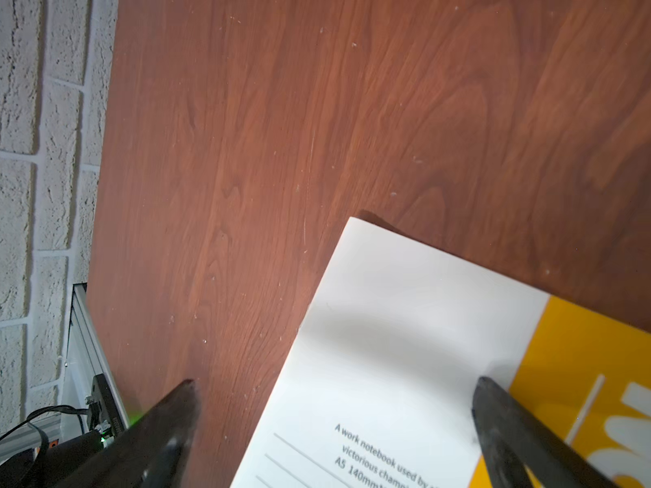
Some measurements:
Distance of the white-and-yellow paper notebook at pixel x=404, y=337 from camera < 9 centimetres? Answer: no
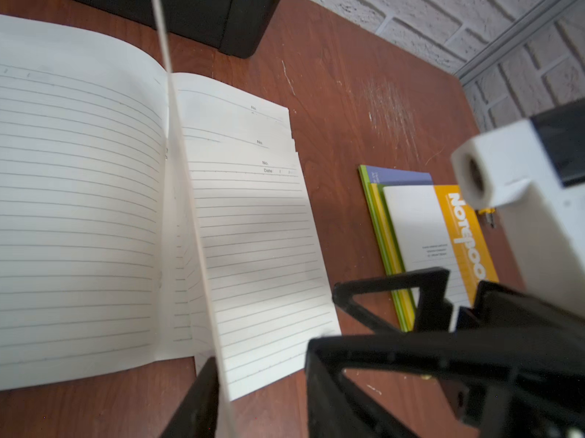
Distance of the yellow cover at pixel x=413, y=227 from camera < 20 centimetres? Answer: no
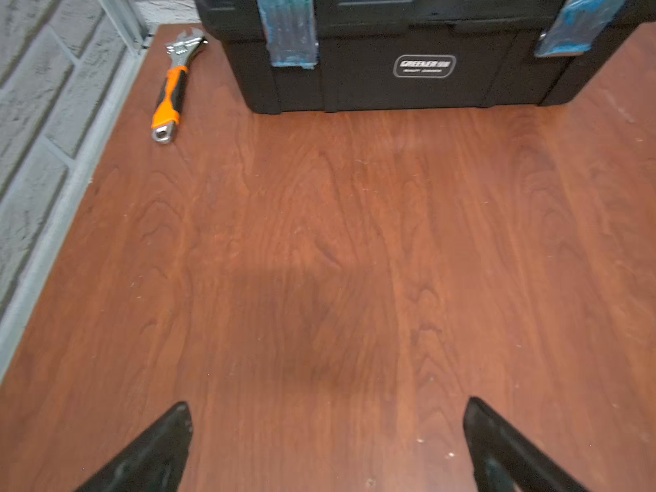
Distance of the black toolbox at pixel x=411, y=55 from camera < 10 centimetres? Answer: no
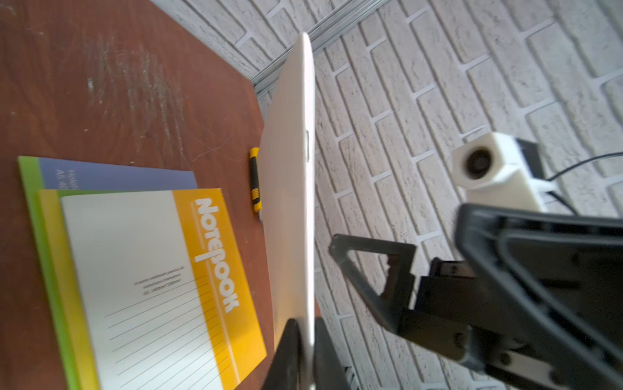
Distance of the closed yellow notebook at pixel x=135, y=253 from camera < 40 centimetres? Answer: yes
